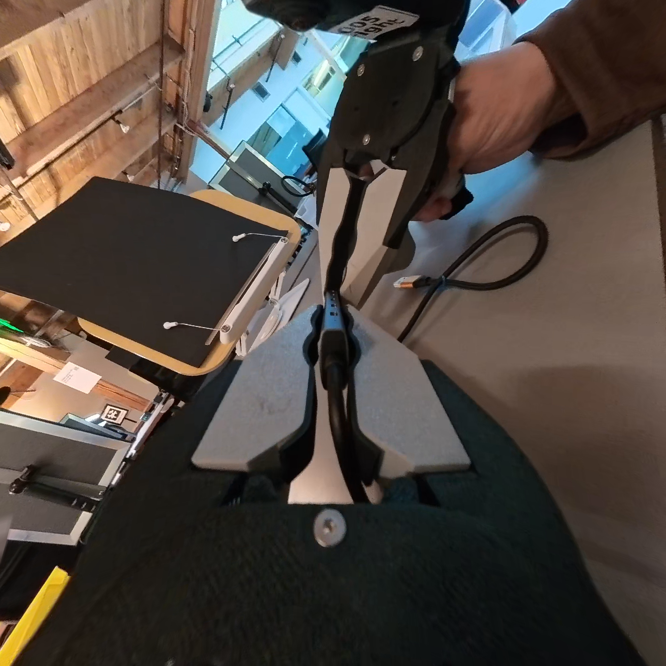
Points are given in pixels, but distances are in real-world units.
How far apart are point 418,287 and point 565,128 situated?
14.7cm

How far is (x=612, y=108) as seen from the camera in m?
0.16

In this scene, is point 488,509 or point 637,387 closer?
point 488,509

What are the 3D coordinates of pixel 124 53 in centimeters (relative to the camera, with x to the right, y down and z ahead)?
(-273.0, -366.6, 366.2)

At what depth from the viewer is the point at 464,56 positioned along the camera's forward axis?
14.86 inches

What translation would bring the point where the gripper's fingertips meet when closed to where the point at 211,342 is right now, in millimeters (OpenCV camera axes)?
(-176, 29, 253)

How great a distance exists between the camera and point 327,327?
0.327 feet

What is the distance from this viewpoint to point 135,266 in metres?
0.46

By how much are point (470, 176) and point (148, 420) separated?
275.2cm

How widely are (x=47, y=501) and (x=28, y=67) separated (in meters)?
4.35

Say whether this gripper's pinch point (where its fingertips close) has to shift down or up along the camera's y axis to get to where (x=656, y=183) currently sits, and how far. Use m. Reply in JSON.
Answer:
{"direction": "up", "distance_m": 0.058}

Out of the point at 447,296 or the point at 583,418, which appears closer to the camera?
the point at 583,418

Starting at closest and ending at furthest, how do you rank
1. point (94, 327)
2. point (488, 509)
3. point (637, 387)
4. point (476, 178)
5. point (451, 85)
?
point (488, 509) < point (637, 387) < point (451, 85) < point (476, 178) < point (94, 327)

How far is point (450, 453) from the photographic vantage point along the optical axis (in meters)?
0.07

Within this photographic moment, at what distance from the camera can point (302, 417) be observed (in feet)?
0.24

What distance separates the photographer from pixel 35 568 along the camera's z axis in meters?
1.41

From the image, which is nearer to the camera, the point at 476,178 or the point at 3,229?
the point at 476,178

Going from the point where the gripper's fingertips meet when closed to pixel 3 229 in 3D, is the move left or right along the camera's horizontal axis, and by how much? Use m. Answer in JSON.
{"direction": "left", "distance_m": 3.997}

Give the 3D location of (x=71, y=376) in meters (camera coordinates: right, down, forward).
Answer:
(-3.651, 0.609, 3.908)

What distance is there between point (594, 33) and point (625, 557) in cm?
25.3

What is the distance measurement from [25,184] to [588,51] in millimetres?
5586

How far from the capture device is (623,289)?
0.12 meters

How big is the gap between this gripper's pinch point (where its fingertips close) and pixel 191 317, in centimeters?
34.2

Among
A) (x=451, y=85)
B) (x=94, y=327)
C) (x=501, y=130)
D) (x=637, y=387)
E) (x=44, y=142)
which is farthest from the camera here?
(x=44, y=142)

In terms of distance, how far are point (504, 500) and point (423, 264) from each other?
0.23 meters

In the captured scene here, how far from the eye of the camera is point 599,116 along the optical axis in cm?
16.7

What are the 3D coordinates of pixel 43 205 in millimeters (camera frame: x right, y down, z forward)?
(-4174, -1833, 4030)
